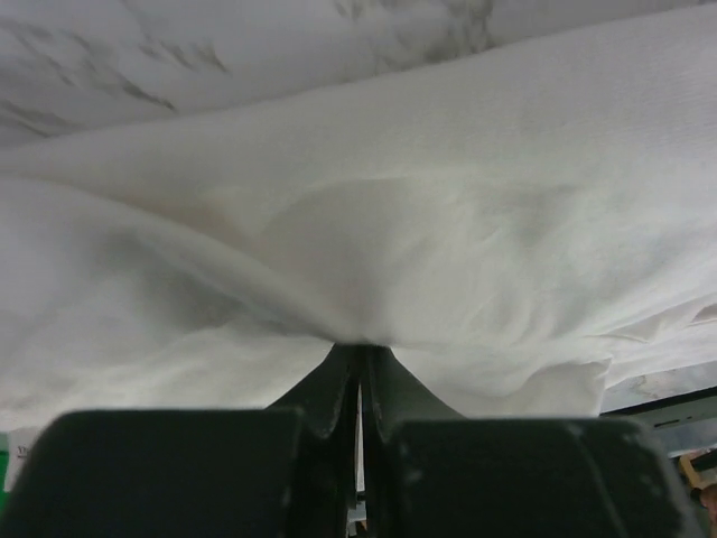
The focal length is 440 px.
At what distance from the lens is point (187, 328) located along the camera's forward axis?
12.5 centimetres

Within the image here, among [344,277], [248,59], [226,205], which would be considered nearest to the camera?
[248,59]

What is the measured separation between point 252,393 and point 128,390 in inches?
1.63

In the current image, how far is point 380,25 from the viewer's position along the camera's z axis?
69 mm

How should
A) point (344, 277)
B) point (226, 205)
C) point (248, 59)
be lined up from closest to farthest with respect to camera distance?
1. point (248, 59)
2. point (226, 205)
3. point (344, 277)

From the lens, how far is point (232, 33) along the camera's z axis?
0.218 feet

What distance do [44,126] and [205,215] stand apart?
31 millimetres

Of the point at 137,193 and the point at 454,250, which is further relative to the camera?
the point at 454,250

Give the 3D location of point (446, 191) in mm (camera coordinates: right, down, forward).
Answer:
(18, -18, 98)

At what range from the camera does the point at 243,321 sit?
0.411 feet

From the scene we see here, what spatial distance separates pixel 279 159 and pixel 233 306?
0.050 meters

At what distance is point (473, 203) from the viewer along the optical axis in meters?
0.104

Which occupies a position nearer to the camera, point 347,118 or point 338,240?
point 347,118

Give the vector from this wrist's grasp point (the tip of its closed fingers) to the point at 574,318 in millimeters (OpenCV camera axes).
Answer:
(75, -2, 4)

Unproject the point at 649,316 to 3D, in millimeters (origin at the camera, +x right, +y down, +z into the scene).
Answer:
(113, 18, 174)

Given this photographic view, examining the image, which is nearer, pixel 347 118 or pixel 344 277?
pixel 347 118

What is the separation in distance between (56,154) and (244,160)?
33 mm

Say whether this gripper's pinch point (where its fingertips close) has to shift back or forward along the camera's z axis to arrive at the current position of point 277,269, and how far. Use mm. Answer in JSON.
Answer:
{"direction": "back", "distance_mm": 41}

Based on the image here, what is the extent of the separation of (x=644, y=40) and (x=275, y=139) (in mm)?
67

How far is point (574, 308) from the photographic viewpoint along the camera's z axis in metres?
0.147

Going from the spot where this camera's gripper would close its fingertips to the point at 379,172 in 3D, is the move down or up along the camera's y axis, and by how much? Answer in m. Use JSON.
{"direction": "up", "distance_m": 0.039}

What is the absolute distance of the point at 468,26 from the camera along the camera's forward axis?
0.233 ft

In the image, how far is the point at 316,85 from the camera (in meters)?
0.076

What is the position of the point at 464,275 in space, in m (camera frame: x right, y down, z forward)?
(0.028, 0.001, 0.124)

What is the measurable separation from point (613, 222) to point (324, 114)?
8.2 centimetres

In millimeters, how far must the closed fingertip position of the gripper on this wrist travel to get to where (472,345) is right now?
43

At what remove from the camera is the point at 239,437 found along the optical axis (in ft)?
0.107
